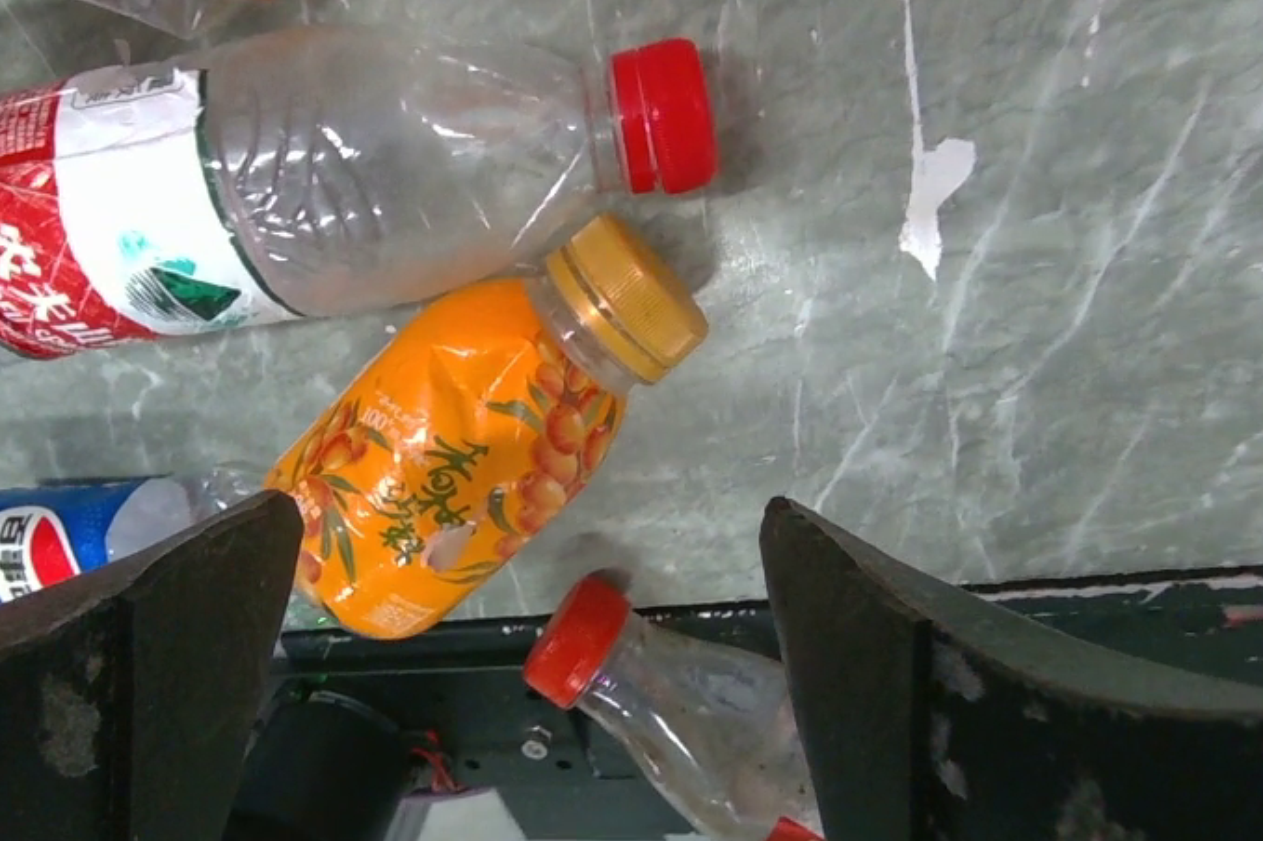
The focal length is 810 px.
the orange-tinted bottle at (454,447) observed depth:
18 cm
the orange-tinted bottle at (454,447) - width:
6 cm
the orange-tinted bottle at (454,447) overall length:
12 cm
